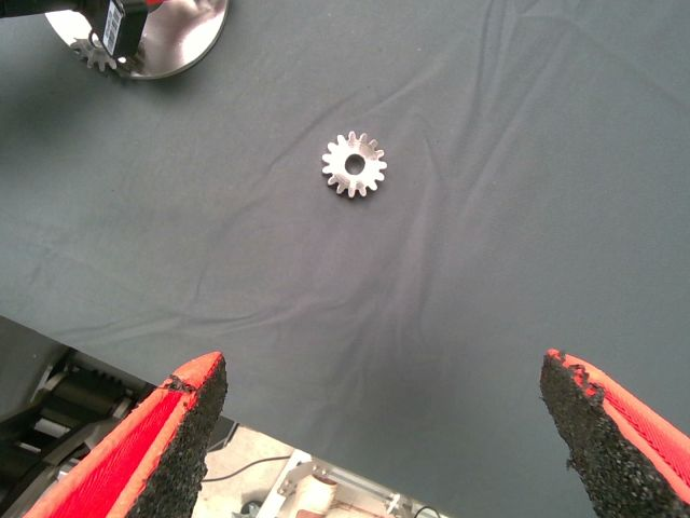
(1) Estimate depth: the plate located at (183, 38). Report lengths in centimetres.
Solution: around 32 cm
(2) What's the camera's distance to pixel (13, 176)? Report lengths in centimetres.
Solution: around 32 cm
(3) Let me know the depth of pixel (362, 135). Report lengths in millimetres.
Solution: around 321 mm
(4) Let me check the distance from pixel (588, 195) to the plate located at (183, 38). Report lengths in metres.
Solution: around 0.37 m
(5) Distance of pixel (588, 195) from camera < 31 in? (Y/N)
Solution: Y
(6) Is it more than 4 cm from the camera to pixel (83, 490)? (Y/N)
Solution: Y
